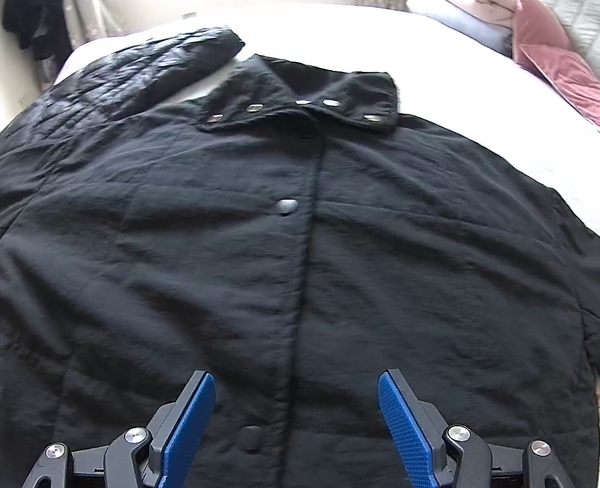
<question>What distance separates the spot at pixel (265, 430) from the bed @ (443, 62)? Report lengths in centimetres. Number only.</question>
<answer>63.6</answer>
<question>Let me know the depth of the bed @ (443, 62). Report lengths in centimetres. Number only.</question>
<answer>46.5</answer>
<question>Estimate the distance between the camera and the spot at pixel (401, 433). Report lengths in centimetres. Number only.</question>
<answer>7.9</answer>
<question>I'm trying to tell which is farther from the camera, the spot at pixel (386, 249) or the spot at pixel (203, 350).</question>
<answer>spot at pixel (386, 249)</answer>
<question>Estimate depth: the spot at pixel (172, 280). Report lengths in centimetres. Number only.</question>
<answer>19.4</answer>
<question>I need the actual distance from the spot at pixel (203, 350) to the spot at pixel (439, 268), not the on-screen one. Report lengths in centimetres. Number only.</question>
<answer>17.4</answer>
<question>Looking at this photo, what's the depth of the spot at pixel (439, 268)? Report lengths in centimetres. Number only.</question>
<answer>21.0</answer>
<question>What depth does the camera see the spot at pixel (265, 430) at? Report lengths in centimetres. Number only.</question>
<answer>14.0</answer>
